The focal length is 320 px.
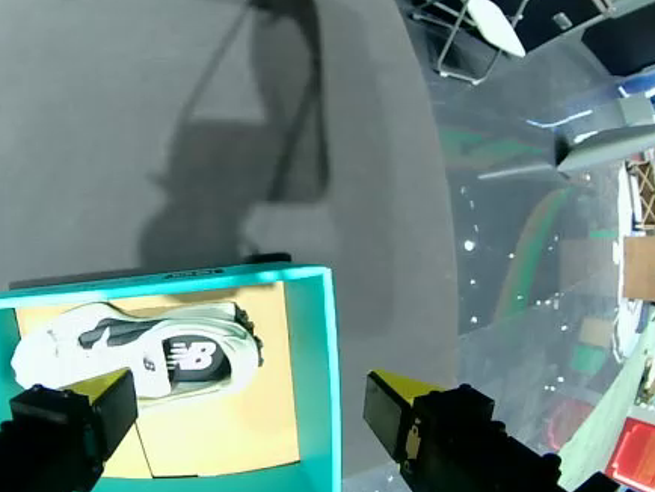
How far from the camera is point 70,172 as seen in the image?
0.29 meters

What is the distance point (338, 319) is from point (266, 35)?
1.355ft

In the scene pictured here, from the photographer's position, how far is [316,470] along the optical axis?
31.6 cm

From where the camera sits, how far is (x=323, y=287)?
10.21 inches

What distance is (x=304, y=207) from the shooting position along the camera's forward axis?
0.40 meters

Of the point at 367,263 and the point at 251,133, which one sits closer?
the point at 251,133

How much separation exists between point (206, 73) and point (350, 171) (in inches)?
9.25

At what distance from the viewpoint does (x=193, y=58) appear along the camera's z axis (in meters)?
0.35

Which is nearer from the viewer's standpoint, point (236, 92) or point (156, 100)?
point (156, 100)

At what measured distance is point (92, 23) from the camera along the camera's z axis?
0.29 metres

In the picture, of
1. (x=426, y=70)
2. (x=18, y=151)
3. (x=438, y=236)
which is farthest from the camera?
(x=426, y=70)

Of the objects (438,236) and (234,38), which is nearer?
(234,38)

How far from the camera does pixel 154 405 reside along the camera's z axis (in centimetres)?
24.8

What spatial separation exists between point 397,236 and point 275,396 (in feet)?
0.89

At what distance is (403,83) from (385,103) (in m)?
0.06

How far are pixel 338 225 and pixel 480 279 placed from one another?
1.43 m

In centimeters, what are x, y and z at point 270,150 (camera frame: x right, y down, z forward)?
(-6.8, -12.1, 38.5)

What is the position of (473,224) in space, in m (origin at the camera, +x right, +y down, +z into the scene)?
(0.769, -0.118, 1.551)

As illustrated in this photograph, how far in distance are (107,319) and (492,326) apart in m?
1.84

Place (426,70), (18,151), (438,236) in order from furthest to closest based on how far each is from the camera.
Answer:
1. (426,70)
2. (438,236)
3. (18,151)

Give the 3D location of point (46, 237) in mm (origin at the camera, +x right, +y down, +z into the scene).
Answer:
(-336, -15, 276)

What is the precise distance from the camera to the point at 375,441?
434 mm

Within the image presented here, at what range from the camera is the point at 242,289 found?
363 mm
